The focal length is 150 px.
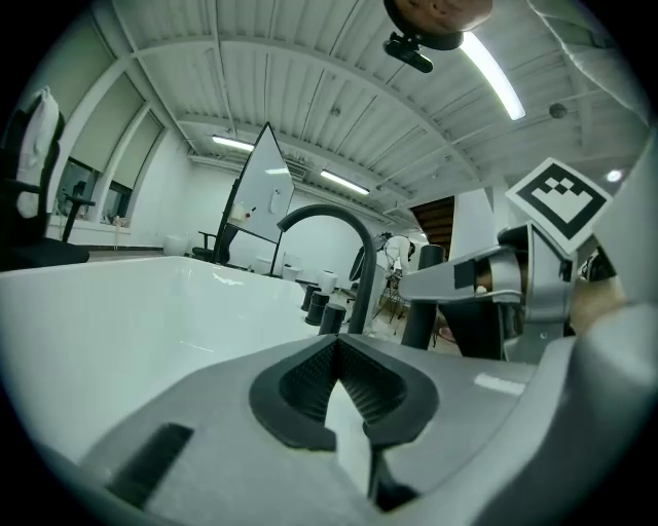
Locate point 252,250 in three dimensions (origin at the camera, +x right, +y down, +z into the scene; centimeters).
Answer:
(-206.3, -26.3, 360.0)

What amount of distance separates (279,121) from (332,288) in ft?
12.289

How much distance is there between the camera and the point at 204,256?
203.9 centimetres

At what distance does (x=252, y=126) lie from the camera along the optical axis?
84.31 inches

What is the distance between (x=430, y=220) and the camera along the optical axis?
3.734 meters

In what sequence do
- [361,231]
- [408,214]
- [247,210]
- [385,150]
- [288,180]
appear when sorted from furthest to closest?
[408,214] → [385,150] → [288,180] → [247,210] → [361,231]

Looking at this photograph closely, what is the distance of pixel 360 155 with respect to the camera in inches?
103.75

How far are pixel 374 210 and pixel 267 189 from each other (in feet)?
12.968

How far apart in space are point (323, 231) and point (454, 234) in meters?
3.175

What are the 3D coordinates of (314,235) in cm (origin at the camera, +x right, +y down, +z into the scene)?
(-58.3, -68.9, 422.6)

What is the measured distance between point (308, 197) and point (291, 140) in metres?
1.767

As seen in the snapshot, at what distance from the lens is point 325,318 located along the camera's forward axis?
29.5cm

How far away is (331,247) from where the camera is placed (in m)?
4.416

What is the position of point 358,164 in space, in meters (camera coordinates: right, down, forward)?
(0.476, -1.990, 2.910)

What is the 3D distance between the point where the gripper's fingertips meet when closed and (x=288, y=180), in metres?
2.101

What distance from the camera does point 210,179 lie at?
3.063 meters

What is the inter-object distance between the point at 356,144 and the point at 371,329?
9.754 ft

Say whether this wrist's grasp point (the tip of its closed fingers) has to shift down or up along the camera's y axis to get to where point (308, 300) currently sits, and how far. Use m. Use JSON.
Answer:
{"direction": "down", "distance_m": 0.072}

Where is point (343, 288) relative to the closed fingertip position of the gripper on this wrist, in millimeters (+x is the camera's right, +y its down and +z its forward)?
(253, 780, 4532)

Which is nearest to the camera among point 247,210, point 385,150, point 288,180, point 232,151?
point 247,210

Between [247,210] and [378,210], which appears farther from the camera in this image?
[378,210]

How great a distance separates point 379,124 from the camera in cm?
182.0

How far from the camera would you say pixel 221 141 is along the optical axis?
2.187 m

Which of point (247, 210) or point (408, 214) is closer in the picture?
point (247, 210)

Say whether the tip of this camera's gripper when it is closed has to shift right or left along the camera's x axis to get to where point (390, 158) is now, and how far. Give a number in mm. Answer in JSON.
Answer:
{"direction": "right", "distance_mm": 1011}

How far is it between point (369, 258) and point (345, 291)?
13.799 ft

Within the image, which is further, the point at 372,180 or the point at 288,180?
the point at 372,180
